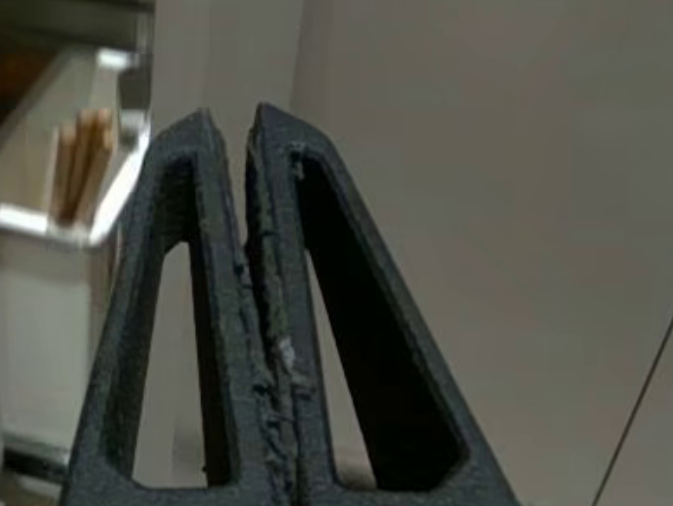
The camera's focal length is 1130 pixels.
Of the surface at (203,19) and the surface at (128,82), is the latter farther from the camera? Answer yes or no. yes
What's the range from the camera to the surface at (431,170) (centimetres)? 84.7
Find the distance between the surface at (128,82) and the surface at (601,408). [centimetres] 51.9
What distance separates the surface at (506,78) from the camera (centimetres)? 79.2
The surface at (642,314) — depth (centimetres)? 90.2
